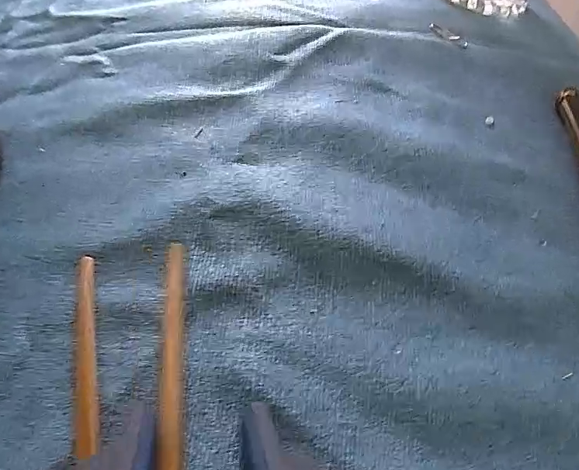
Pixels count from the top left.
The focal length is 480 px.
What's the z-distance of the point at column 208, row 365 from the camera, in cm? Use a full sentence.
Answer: The distance between the lens and the point at column 208, row 365 is 13.4 cm.
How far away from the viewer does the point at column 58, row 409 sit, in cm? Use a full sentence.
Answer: The distance from the camera to the point at column 58, row 409 is 12.1 cm.
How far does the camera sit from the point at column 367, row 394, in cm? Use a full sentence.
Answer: The range from the camera to the point at column 367, row 394 is 13.1 cm.
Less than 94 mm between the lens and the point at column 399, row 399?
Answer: nope
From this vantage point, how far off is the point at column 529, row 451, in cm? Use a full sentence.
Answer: The point at column 529, row 451 sits 12.1 cm from the camera.
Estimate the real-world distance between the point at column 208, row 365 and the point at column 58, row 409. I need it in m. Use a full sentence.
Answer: Between the point at column 208, row 365 and the point at column 58, row 409, the distance is 0.047 m.
